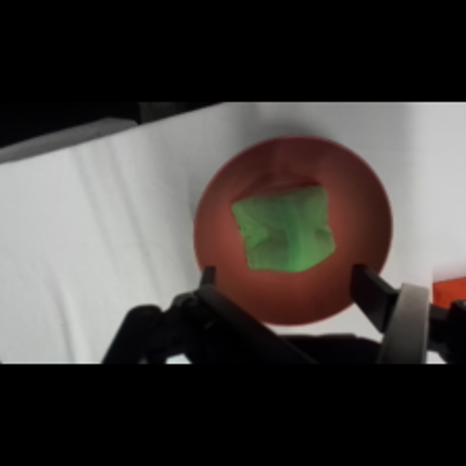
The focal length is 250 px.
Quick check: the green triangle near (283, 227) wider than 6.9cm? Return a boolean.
true
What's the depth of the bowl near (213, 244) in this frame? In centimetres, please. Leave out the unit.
25.1
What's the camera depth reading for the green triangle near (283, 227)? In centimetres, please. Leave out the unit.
24.1
